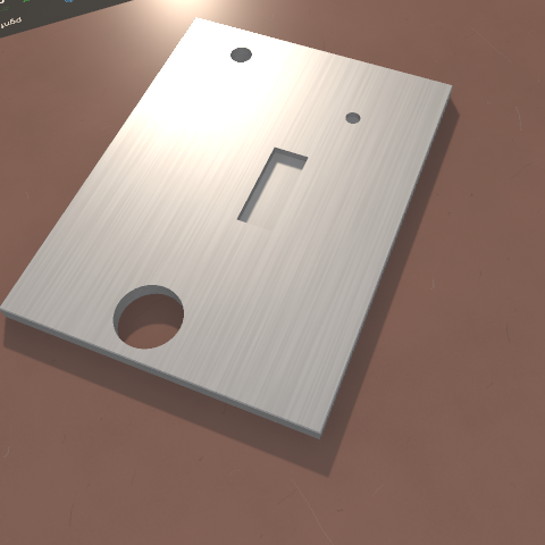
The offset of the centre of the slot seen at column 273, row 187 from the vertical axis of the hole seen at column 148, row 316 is 0.085 m.
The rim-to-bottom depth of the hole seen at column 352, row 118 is 0.003 m.
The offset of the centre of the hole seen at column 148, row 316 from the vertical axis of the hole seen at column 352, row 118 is 0.144 m.
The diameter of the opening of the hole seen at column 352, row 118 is 0.008 m.
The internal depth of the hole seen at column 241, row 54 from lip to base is 0.006 m.
